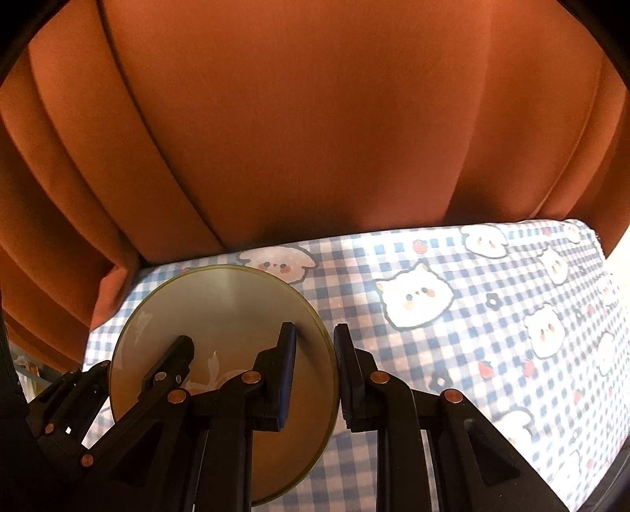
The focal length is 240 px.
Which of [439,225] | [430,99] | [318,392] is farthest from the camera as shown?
[439,225]

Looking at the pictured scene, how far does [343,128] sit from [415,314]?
0.221 metres

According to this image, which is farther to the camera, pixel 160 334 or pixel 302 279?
pixel 302 279

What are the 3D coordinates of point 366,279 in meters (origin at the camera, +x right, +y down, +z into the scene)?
(0.067, 0.012, 0.300)

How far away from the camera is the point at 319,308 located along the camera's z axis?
0.281m

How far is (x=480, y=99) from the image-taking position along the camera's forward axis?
17.1 centimetres

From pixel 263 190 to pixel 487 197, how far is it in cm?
34.1

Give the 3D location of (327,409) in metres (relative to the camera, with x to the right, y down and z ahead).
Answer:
(0.006, 0.057, 0.087)

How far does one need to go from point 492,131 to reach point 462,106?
0.065 meters

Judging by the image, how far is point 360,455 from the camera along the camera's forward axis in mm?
180

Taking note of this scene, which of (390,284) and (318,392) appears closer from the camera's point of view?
(318,392)

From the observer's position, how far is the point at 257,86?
16.0cm

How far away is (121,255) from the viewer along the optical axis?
244mm

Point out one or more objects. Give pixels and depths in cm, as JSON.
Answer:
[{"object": "rust-orange curtain", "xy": [315, 118], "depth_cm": 19.7}]

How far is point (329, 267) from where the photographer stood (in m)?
0.315

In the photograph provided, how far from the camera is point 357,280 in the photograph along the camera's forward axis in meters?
0.300

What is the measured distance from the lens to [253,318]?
135 millimetres

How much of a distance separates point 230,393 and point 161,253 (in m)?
0.313
